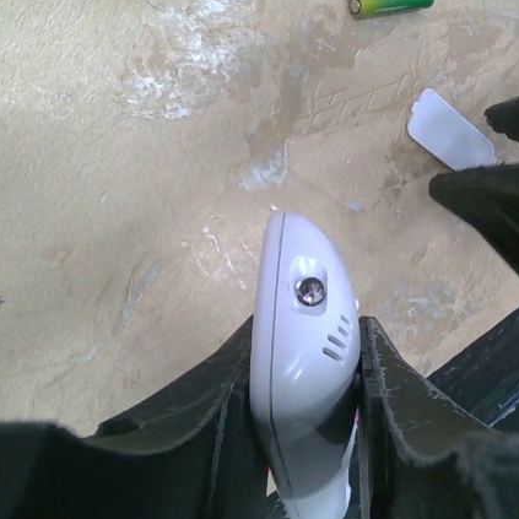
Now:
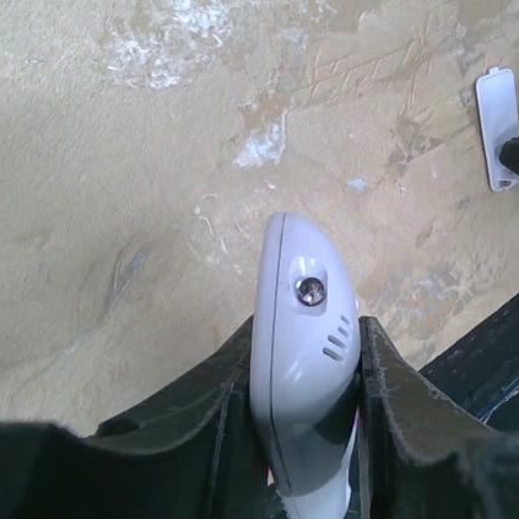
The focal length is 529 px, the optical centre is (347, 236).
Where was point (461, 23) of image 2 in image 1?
[452, 58]
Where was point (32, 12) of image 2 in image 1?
[62, 53]
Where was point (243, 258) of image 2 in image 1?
[247, 274]
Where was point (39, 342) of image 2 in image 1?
[60, 350]
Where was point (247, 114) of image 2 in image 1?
[252, 142]
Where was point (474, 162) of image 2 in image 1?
hidden
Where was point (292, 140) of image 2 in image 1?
[294, 166]
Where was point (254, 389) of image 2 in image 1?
on the gripper
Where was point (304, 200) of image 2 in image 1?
hidden
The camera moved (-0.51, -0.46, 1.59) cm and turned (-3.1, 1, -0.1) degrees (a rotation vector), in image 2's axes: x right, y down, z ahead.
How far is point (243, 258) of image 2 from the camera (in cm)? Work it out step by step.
Same point in image 1: (247, 274)
Lens distortion: small
Corrected for the turn = (247, 274) rotated by (3.1, -1, 0.1) degrees = (238, 245)
Shift in y = 245 − 258 = -13 px
Pixels from centre = 245 − 236 = 9 px
Depth = (focal length × move down − pixels from centre × move ahead) / shift = (529 × (-0.46) − 9 × 1.59) / (-13) = (-243.34 − 14.31) / (-13) = -257.65 / (-13) = 19.8 cm
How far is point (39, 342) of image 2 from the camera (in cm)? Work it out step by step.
Same point in image 1: (60, 350)
Lens distortion: small
Corrected for the turn = (60, 350) rotated by (3.1, -1, 0.1) degrees = (51, 321)
Shift in y = 321 − 342 = -21 px
Pixels from centre = 321 − 236 = 85 px
Depth = (focal length × move down − pixels from centre × move ahead) / shift = (529 × (-0.46) − 85 × 1.59) / (-21) = (-243.34 − 135.15) / (-21) = -378.49 / (-21) = 18.0 cm
